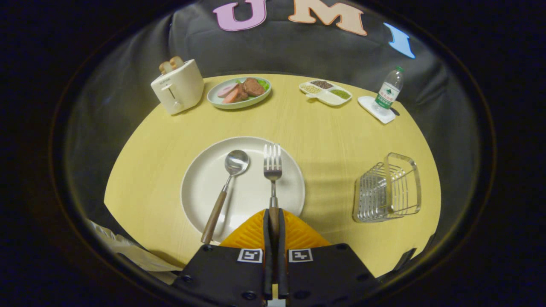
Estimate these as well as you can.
Which sits further from the lens, the white plate at pixel column 200, row 187 or pixel column 319, row 114?
Answer:
pixel column 319, row 114
how far away is the fork at pixel column 272, row 170 from the camera in this shot
Answer:
approx. 16.9 cm
Please report the distance between the lens and pixel column 241, row 82.
Answer:
approx. 44.7 cm
From the camera's point of view, is pixel column 285, row 128 or pixel column 322, row 104 farther away?
Answer:
pixel column 322, row 104
how far away is pixel column 306, row 127 from the camera in this shot
Answer:
approx. 33.1 cm
Give the depth of pixel column 334, row 134 relative to the camera.
Answer:
approx. 31.7 cm
Work out how far the fork at pixel column 272, row 170 is from pixel column 305, row 244.
Answer:
approx. 10.8 cm
Between pixel column 306, row 127 and the white plate at pixel column 200, row 187, what's the distance?
Answer:
approx. 28.6 cm
